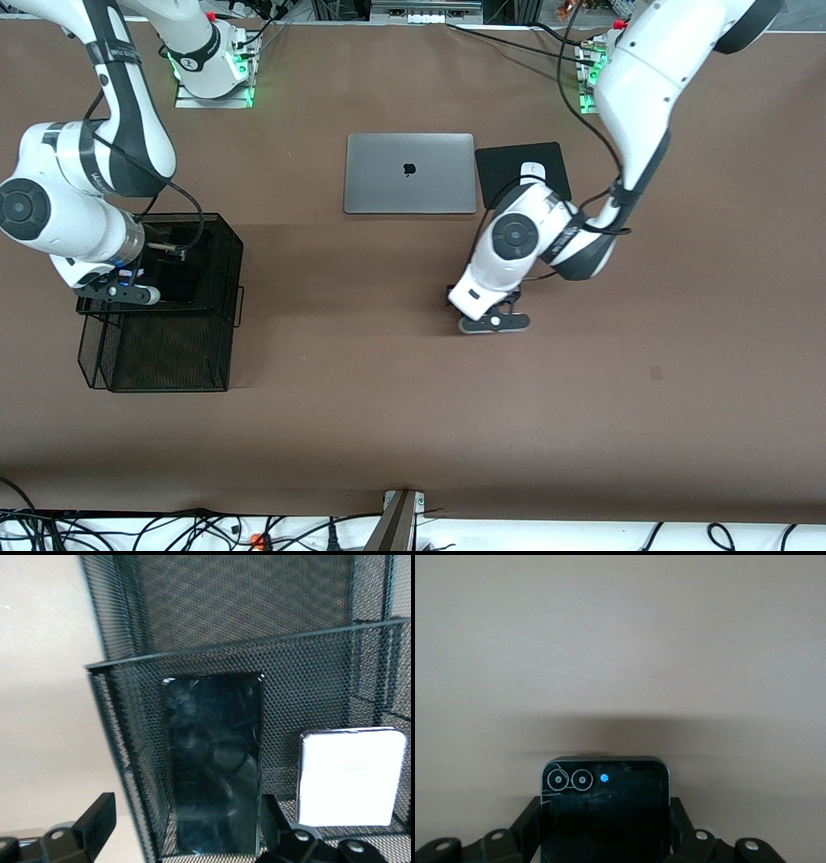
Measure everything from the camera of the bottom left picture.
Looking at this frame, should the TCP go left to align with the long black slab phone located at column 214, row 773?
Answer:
nope
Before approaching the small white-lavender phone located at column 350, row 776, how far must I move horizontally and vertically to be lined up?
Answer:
12.2 cm to the right and 0.6 cm up, then it's aligned.
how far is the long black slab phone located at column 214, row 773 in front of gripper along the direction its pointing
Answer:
Looks like 3.4 cm.
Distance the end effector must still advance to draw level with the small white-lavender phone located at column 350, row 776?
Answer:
Approximately 2.6 cm.
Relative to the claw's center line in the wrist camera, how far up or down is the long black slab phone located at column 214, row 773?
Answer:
Shift 0.5 cm up to line up.
